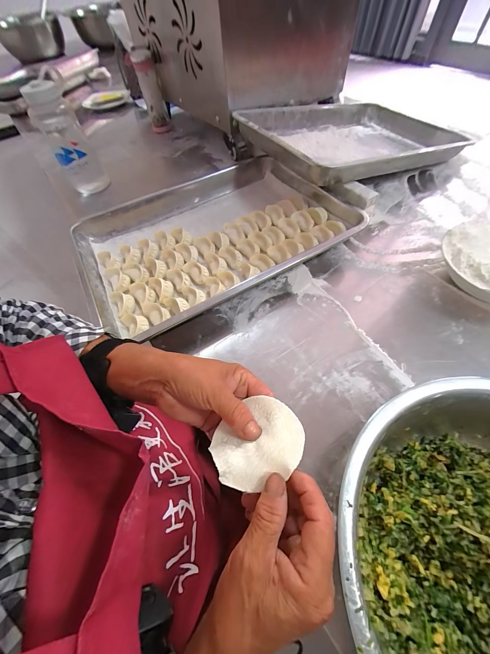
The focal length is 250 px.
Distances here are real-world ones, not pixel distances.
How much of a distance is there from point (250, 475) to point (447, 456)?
0.223 meters

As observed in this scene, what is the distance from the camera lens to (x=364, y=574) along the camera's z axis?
185mm

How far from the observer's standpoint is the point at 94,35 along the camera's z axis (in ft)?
4.099

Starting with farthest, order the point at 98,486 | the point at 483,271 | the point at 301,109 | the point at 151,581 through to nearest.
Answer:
the point at 301,109 > the point at 483,271 > the point at 151,581 > the point at 98,486

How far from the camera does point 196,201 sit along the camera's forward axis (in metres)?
0.574

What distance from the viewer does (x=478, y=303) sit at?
15.30 inches

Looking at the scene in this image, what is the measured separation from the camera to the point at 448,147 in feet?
1.770

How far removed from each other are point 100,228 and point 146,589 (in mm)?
566

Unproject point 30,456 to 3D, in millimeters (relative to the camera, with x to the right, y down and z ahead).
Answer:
(-170, 103, 197)

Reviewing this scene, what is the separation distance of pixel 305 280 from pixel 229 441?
12.20 inches

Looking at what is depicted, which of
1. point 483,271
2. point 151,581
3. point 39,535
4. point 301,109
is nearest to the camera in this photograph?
point 39,535

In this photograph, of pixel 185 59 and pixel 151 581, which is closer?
pixel 151 581

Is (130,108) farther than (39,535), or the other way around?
(130,108)

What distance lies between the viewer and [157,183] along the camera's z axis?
660mm

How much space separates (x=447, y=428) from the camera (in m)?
0.278

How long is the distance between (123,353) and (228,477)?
0.147m

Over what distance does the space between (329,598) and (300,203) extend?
56.2cm

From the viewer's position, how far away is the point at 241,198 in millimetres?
578

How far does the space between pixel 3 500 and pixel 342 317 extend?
0.410 metres

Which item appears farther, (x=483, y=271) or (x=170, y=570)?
(x=483, y=271)

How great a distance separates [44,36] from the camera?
120.0cm

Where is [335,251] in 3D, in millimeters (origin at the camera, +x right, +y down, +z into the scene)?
(172, -143, 475)

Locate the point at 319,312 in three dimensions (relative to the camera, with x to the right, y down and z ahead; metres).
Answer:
(0.120, -0.023, 0.402)
